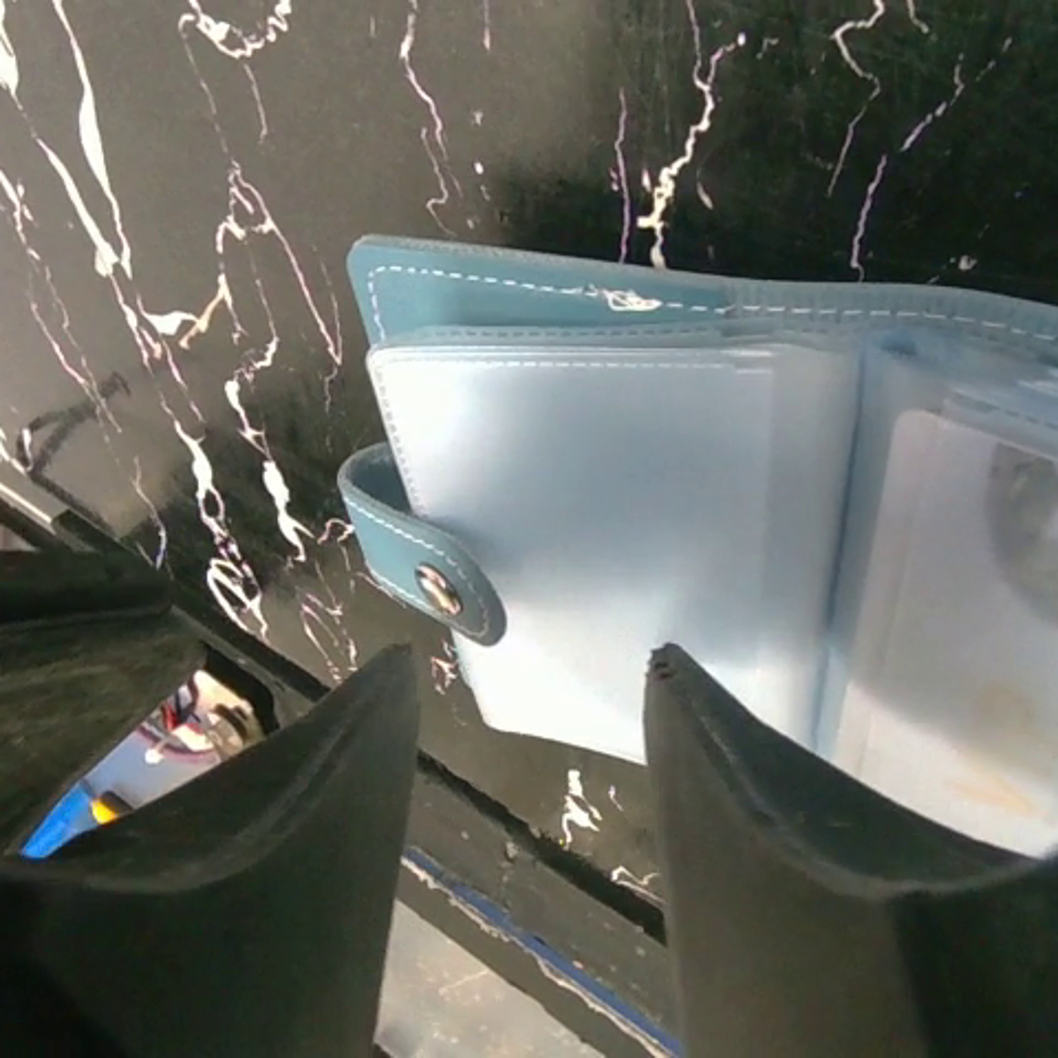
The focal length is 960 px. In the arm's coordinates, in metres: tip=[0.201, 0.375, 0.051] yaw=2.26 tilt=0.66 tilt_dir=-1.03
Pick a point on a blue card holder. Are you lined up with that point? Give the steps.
Blue card holder: at (1048, 545)
Where the gripper would land if it went straight down: (553, 633)
Offset right in the picture ≈ 0.058 m
Offset up in the picture ≈ 0.043 m
Picture right, in the arm's axes = (cos(yaw), sin(yaw)) = (cos(2.26), sin(2.26)) = (-0.636, 0.772)
Picture up, in the arm's axes = (-sin(yaw), cos(yaw)) = (-0.772, -0.636)
Move = offset right · picture right + offset up · picture up = 0.058 · (-0.636, 0.772) + 0.043 · (-0.772, -0.636) = (-0.070, 0.017) m
New position = tip + move = (0.201, 0.375) + (-0.070, 0.017) = (0.131, 0.392) m
Distance to move = √((-0.070)² + 0.017²) = 0.072 m
Lined up (within 0.02 m)? 0.072 ≥ 0.02, so no
